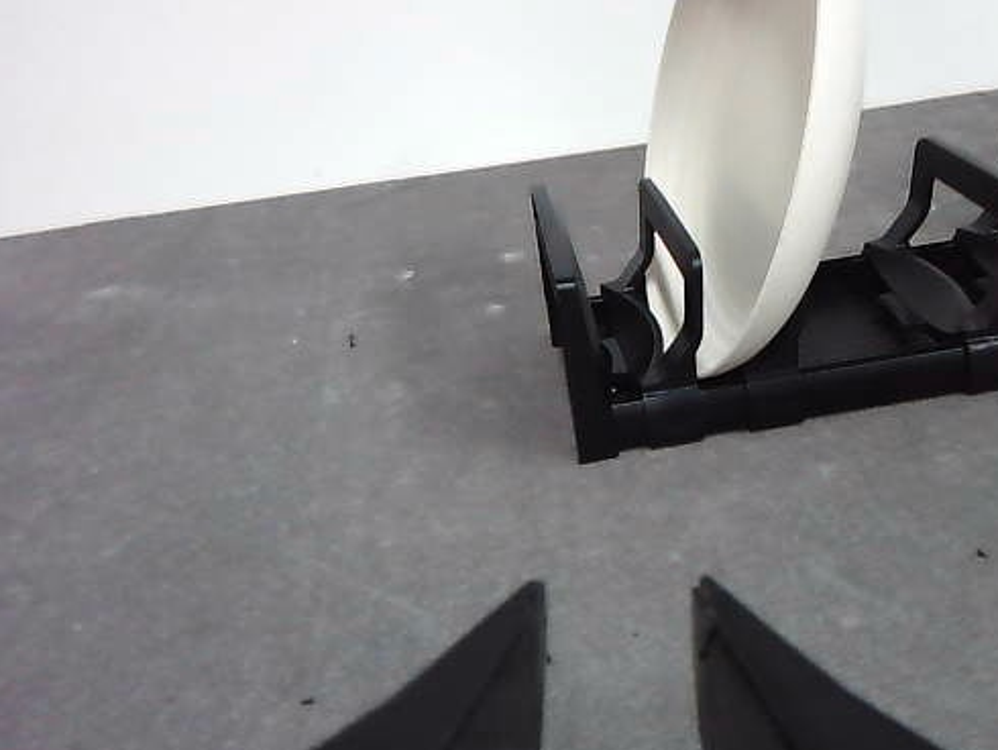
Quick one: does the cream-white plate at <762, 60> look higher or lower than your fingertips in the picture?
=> higher
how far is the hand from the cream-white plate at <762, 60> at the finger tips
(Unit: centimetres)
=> 32 cm
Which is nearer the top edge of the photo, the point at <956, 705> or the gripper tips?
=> the gripper tips
